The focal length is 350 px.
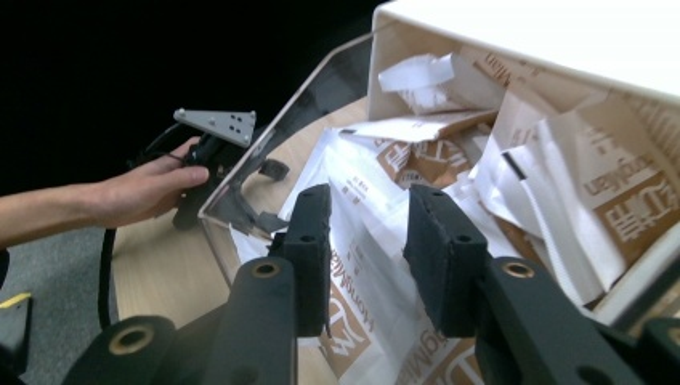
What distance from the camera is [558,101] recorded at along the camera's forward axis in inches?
5.70

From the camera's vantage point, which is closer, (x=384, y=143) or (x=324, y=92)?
(x=384, y=143)

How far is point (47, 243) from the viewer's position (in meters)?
1.541

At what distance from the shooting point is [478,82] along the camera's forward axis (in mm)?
140

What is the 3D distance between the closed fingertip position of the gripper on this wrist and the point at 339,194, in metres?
0.039

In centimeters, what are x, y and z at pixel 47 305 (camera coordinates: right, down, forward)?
(-108.2, 41.7, 128.3)

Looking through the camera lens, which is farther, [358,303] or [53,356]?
[53,356]

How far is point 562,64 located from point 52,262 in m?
1.877

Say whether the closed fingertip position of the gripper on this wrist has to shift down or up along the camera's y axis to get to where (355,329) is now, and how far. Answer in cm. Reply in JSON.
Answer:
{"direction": "down", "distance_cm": 3.7}

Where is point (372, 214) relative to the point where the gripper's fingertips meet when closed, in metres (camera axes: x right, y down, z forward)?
(0.004, 0.000, 0.022)

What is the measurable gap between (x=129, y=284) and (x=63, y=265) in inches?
54.10

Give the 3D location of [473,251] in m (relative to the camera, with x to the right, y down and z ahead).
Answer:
(0.028, 0.012, 0.073)

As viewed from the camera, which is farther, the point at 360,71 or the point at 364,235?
the point at 360,71

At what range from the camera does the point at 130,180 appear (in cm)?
35.2

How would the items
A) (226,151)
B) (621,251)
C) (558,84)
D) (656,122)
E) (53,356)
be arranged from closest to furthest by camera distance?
(621,251) < (656,122) < (558,84) < (226,151) < (53,356)

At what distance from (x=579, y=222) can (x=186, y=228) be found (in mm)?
425

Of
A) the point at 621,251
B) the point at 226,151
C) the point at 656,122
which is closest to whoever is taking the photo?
the point at 621,251

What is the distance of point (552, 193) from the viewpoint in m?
0.100

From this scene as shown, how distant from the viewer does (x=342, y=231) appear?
141 mm

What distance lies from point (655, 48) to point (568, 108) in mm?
52

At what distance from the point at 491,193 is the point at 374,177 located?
0.047m

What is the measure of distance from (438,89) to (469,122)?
1.9 cm

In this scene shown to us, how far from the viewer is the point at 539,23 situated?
11.5 centimetres

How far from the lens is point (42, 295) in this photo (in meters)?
1.321

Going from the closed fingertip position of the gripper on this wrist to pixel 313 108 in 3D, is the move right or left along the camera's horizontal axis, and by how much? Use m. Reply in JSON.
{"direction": "left", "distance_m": 0.021}

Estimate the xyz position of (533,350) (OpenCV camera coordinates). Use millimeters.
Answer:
(29, 23, 51)

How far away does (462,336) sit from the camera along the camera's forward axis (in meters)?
0.078
